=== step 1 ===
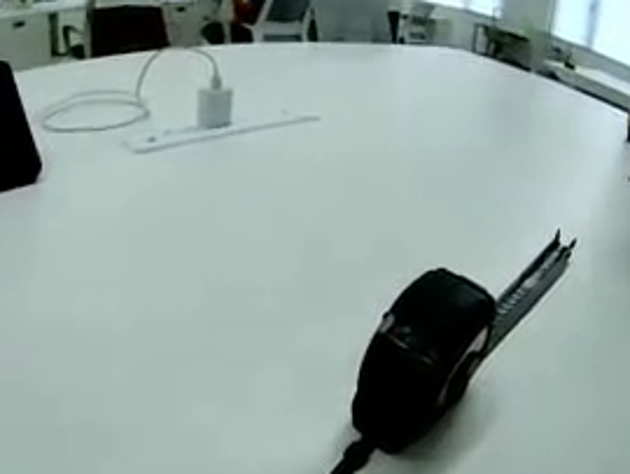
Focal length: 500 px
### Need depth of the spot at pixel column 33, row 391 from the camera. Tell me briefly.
Its depth is about 23.8 cm.

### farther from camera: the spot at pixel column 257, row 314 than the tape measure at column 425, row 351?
yes

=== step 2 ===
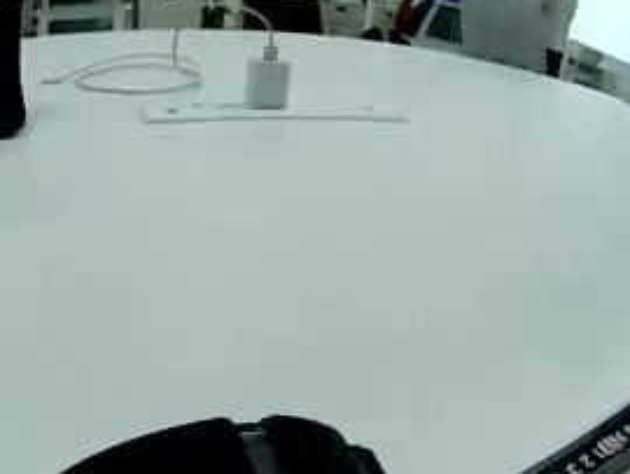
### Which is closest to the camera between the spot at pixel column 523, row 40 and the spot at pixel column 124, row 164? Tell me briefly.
Looks like the spot at pixel column 124, row 164.

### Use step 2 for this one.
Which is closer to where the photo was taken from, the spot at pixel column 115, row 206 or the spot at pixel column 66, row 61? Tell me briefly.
That would be the spot at pixel column 115, row 206.

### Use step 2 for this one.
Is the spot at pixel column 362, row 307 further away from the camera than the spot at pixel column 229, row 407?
yes

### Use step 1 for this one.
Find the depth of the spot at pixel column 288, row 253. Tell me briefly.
40.3 cm, roughly.

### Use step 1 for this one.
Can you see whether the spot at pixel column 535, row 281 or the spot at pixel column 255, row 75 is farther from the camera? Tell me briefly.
The spot at pixel column 255, row 75, it's more distant.

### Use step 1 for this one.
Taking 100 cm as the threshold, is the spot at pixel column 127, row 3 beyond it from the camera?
yes

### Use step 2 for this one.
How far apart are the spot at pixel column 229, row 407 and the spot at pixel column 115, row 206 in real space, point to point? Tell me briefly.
It's about 17.4 cm.

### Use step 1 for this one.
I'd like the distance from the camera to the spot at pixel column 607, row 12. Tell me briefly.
Approximately 444.8 cm.

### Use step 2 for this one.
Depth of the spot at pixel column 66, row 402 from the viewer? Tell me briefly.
The spot at pixel column 66, row 402 sits about 16.9 cm away.

